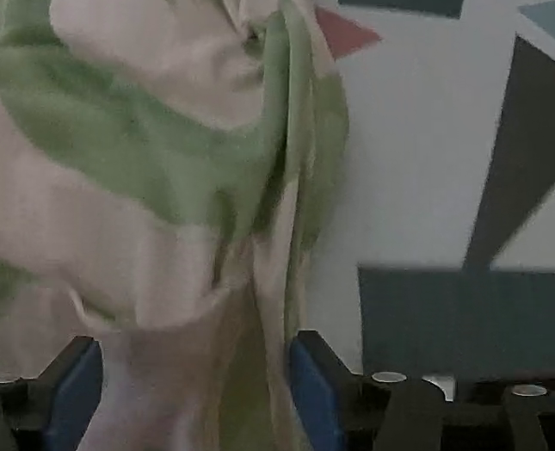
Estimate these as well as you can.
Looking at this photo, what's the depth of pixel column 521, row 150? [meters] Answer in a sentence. From where the picture was taken, pixel column 521, row 150 is about 0.238 meters away.
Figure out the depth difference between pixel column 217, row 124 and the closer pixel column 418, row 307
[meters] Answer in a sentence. From the viewpoint, pixel column 217, row 124 is farther than pixel column 418, row 307 by approximately 0.035 meters.
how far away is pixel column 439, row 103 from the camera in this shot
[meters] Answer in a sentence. Pixel column 439, row 103 lies at roughly 0.252 meters from the camera.
